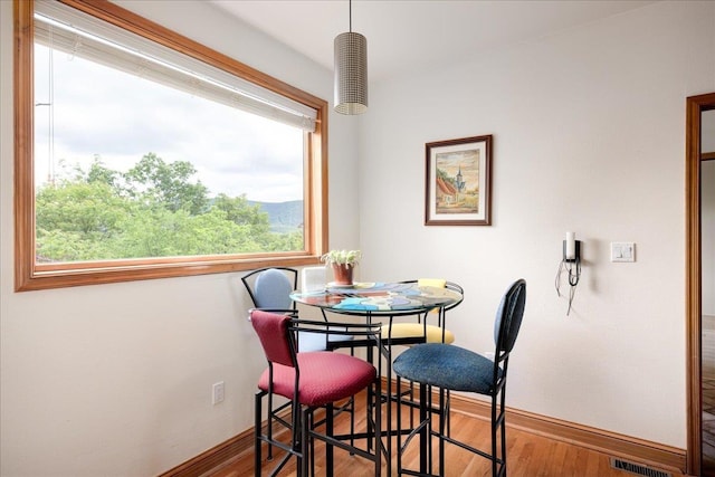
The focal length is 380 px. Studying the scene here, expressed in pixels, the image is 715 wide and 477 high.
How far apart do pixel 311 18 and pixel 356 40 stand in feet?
2.54

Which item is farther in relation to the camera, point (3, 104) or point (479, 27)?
point (479, 27)

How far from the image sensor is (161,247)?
2.03m

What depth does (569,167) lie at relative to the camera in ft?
7.98

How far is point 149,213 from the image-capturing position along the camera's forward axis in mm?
1978

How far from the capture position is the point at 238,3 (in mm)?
2135

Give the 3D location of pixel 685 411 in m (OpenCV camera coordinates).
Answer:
(1.84, 0.97, 2.12)

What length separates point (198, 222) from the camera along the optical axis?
221 cm

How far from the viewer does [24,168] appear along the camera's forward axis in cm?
146

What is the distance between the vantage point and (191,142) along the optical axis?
218 cm

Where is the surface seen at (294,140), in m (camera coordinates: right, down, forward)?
(-0.48, -0.75, 2.89)

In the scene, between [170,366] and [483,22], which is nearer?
[170,366]

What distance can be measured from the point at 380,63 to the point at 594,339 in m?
2.43

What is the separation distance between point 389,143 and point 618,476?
8.74 feet

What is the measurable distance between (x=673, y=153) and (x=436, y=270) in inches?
63.6

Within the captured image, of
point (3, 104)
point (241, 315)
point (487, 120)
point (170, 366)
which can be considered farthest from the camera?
point (487, 120)

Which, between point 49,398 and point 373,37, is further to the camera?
point 373,37

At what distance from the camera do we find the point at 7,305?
1.42 metres

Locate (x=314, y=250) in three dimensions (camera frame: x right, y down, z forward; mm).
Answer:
(-339, 97, 2965)

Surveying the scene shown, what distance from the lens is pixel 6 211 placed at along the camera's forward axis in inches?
55.6

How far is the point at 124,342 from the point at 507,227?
240 cm

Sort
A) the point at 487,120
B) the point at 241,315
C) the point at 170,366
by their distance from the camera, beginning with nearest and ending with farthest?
the point at 170,366, the point at 241,315, the point at 487,120

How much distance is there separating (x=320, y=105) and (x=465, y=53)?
1.13m
